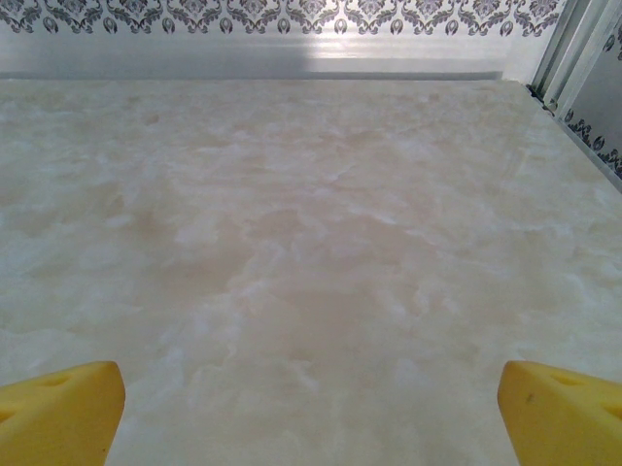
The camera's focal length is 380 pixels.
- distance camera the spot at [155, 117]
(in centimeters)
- about 34.2 cm
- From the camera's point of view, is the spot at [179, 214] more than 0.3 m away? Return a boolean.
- false
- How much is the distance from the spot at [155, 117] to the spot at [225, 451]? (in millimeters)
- about 289 mm
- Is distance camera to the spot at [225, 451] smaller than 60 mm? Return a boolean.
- false
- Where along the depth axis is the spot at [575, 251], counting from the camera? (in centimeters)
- about 24.0 cm
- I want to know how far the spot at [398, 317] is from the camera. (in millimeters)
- about 204 mm
